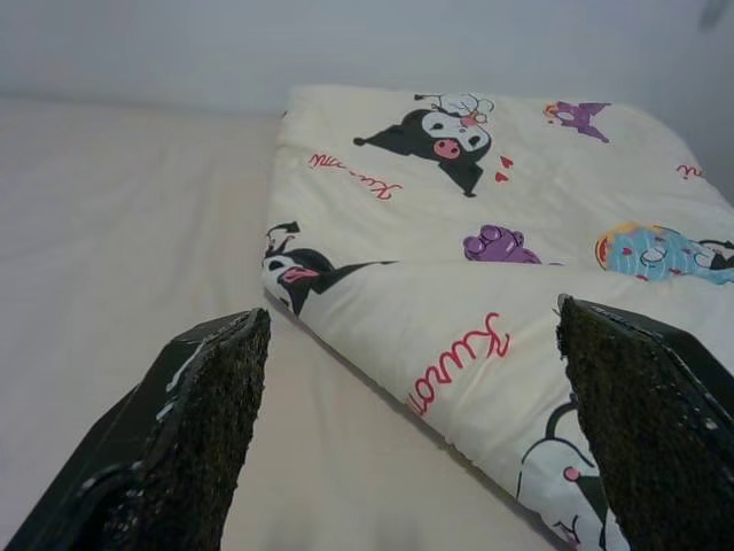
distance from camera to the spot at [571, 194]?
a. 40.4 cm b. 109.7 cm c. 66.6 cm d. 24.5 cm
c
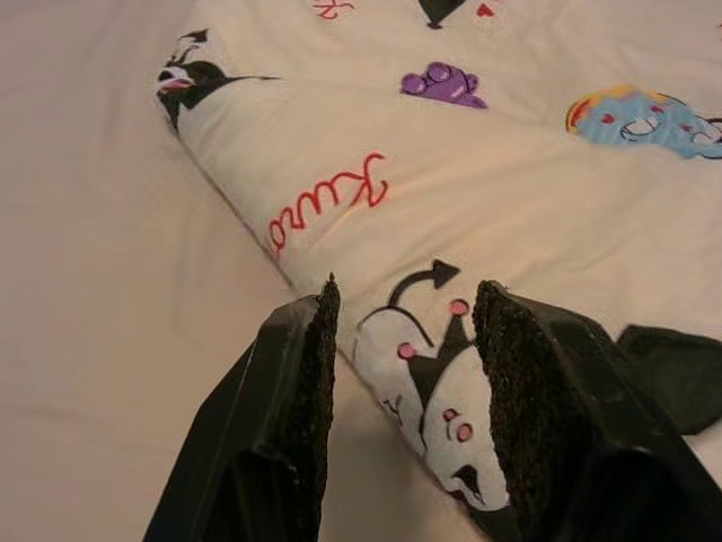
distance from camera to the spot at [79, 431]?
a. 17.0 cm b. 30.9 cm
b
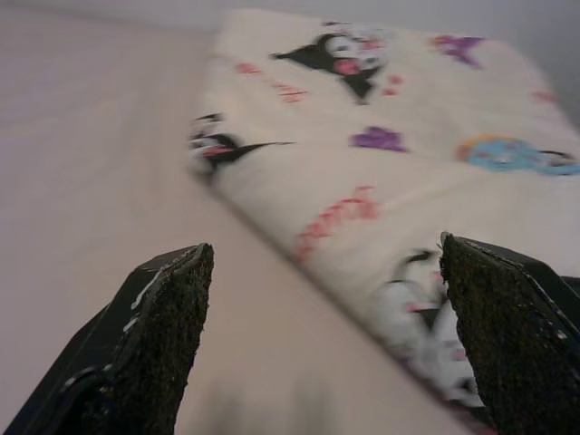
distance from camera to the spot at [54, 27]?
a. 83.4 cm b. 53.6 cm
a
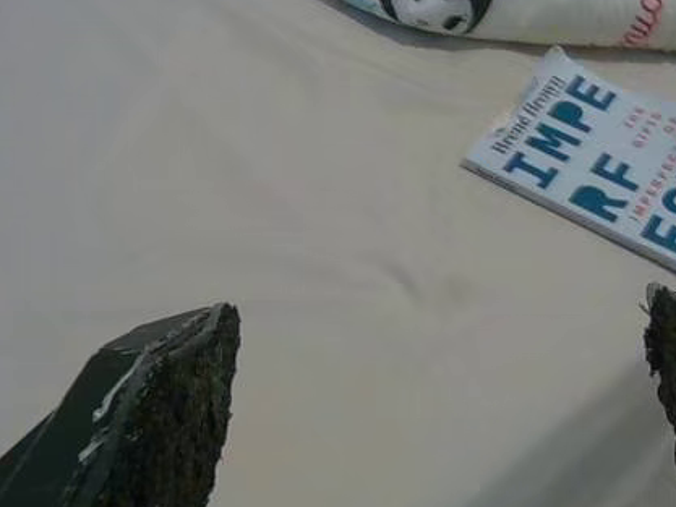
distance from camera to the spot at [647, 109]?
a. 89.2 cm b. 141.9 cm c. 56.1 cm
c
